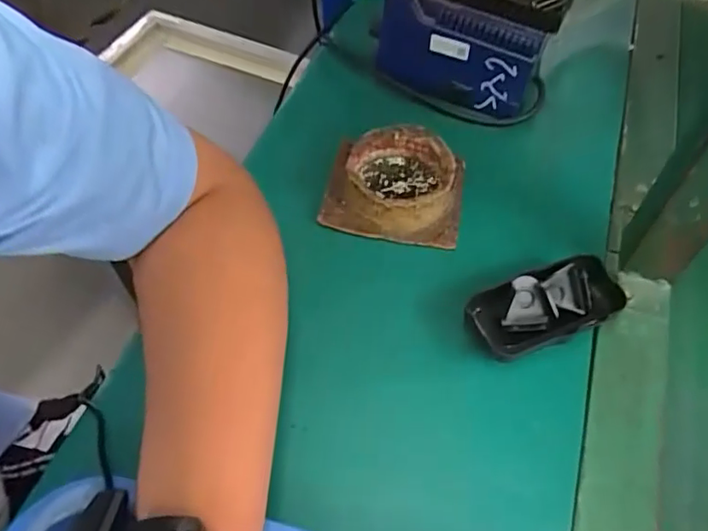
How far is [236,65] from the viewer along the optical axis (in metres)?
0.921

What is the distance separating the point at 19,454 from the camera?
46.2 centimetres

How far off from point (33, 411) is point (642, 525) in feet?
1.623

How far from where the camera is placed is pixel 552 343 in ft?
1.224

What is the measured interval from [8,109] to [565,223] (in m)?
0.640

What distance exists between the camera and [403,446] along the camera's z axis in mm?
388

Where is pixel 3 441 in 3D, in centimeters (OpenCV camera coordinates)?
(-27.1, 13.7, 45.2)

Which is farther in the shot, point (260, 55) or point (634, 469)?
point (260, 55)

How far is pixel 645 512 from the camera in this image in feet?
1.082

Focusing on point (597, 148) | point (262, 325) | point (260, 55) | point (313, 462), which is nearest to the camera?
point (262, 325)

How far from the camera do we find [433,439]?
0.380 m

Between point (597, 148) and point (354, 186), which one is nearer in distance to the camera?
point (354, 186)

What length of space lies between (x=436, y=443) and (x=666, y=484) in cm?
14.5

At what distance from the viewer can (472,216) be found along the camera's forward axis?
681 mm

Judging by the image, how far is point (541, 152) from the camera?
0.618 m

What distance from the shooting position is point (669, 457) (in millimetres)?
347

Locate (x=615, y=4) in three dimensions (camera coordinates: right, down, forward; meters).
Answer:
(0.290, -0.290, 0.604)

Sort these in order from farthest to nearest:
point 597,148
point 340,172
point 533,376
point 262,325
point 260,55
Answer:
point 260,55
point 597,148
point 340,172
point 533,376
point 262,325

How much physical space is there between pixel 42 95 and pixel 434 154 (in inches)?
11.97

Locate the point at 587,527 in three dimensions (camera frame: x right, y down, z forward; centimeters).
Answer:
(13.8, 15.5, 32.4)

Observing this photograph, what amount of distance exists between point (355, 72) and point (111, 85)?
0.315 meters

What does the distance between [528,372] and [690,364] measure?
12.5 centimetres

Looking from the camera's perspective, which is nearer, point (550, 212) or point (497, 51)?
point (497, 51)
